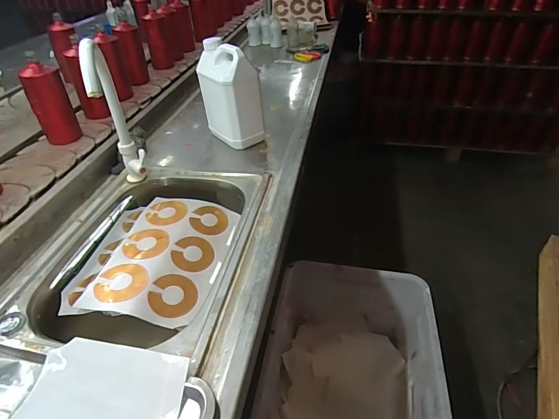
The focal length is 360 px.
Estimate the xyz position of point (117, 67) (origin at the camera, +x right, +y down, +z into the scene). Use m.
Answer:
(-0.489, -0.431, 1.090)

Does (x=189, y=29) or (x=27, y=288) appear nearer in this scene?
(x=27, y=288)

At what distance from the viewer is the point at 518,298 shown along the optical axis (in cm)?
119.7

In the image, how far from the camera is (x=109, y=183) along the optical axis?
854mm

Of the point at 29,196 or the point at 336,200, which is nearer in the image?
the point at 29,196

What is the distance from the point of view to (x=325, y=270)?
1.17 meters

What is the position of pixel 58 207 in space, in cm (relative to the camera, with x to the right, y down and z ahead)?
(-45.9, -0.5, 75.0)

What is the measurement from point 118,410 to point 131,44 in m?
1.11

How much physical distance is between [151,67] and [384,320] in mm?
1255

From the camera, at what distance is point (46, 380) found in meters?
0.46

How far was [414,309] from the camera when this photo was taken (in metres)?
1.11

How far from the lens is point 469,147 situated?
2.19 meters

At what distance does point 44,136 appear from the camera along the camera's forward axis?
942 millimetres

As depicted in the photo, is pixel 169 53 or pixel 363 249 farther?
pixel 363 249

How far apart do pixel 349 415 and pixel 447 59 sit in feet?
5.96

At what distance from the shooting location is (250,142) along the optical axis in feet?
2.95

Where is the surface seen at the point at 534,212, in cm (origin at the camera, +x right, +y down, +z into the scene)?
(131.8, 1.6, 186.0)

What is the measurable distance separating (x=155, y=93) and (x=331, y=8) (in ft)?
4.84

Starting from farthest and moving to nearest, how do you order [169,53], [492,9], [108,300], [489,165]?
[489,165]
[492,9]
[169,53]
[108,300]

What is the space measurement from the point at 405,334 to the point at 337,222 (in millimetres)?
588

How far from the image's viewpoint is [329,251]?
5.088 ft

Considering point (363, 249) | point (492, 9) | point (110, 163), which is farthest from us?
point (492, 9)

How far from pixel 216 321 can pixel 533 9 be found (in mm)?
2169
